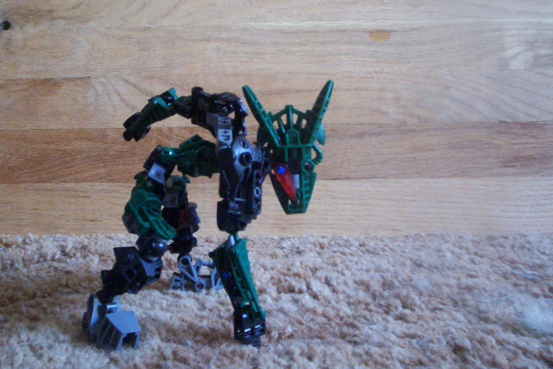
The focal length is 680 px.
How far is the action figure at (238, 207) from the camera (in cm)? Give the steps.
Edges: (174, 88), (118, 349)
Real span ≈ 17.3 cm
Apparent span = √((174 - 118)² + (349 - 88)²) = 267 px
Depth = focal length · real span / apparent span = 680 · 17.3 / 267 = 44.1 cm
